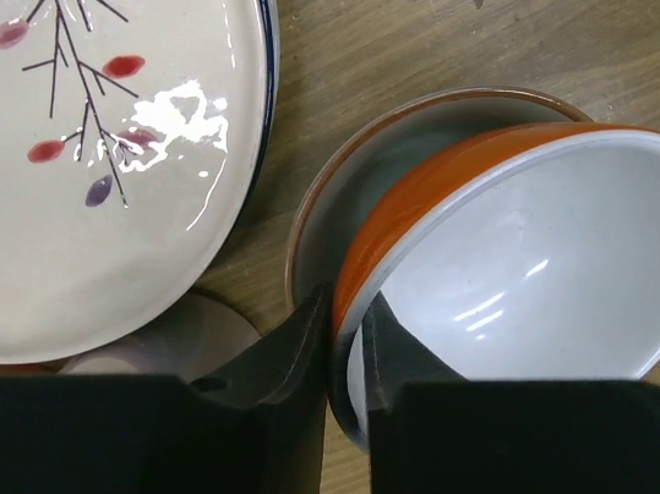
* **sideways alignment to the orange bowl at (549, 253):** right 69 millimetres
* **range to the orange bowl at (549, 253):** 165 millimetres
* **the pink-and-cream plate at (108, 143) L/R:** left
* **tool tip to the pink-and-cream plate at (108, 143) along axis:** 42 millimetres
